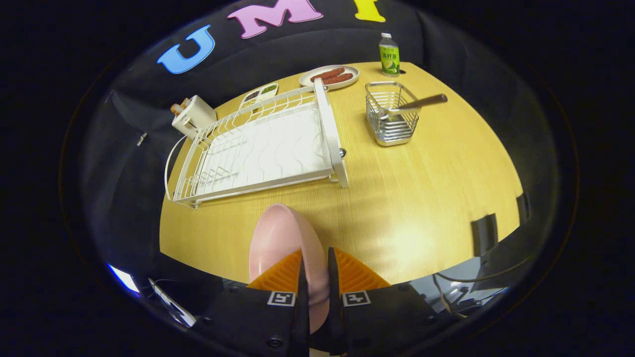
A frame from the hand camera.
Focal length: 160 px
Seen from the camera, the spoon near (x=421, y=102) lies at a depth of 16.5 centimeters.
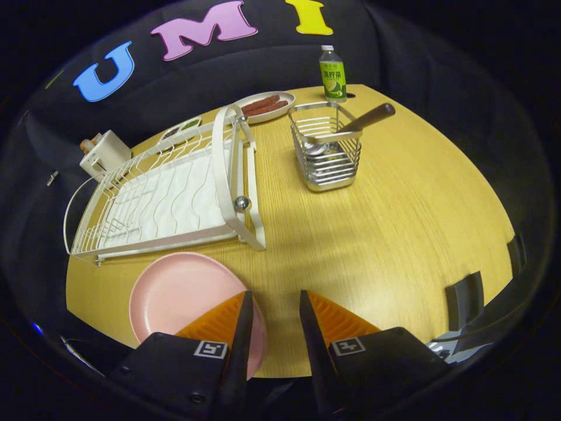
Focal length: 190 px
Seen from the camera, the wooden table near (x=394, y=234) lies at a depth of 19.4 centimeters.
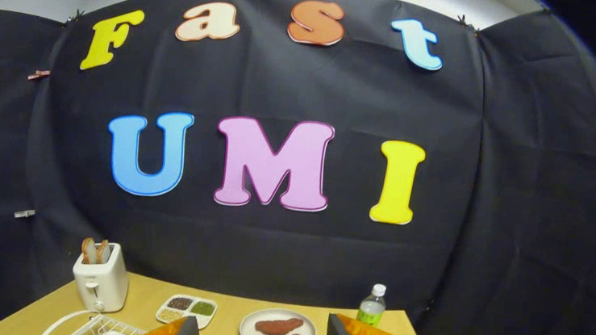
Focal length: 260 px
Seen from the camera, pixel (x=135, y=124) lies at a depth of 77.2 centimeters.
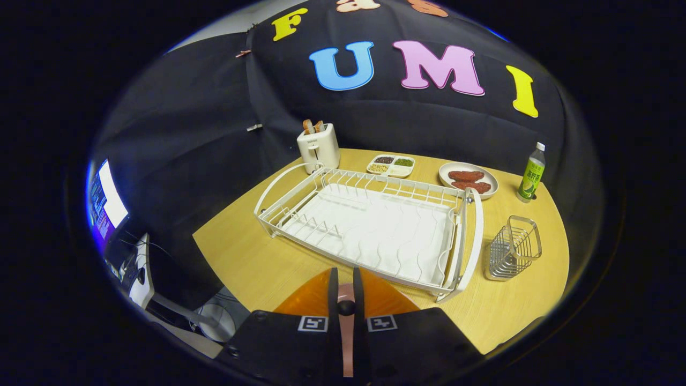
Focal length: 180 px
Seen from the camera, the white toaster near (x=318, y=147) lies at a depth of 54.2 centimeters.
